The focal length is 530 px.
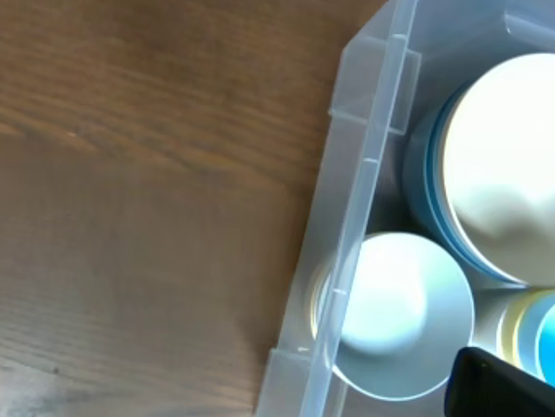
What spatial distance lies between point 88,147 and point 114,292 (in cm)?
11.9

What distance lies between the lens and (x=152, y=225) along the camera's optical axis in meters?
0.422

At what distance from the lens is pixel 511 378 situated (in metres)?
0.085

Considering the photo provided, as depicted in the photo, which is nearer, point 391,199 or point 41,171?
point 41,171

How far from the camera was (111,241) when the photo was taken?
0.411m

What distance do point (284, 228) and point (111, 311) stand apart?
160 mm

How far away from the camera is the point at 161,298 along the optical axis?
0.424 meters

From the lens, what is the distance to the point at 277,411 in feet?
1.293

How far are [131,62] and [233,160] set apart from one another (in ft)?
0.387

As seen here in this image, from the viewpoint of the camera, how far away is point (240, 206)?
449mm

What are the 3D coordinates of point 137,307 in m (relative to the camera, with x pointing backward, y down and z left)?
(-0.417, 0.080, 0.113)

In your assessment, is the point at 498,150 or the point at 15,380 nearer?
the point at 15,380

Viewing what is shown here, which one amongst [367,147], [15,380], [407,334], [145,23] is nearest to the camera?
[367,147]

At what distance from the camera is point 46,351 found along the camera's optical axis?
391mm

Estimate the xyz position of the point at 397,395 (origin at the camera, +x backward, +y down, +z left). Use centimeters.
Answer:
(-41.1, 13.6, -8.5)

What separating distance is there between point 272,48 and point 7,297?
0.302 m

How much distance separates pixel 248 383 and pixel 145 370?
0.285ft

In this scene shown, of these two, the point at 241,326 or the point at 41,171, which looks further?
the point at 241,326

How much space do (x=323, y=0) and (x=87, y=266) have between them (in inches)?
12.20

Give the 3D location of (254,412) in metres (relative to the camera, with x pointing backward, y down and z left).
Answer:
(-0.447, 0.169, 0.020)

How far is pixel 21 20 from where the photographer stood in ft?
1.279

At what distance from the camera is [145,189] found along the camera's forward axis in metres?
0.421

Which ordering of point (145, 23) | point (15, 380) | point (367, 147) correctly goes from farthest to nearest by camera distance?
point (145, 23) > point (15, 380) > point (367, 147)
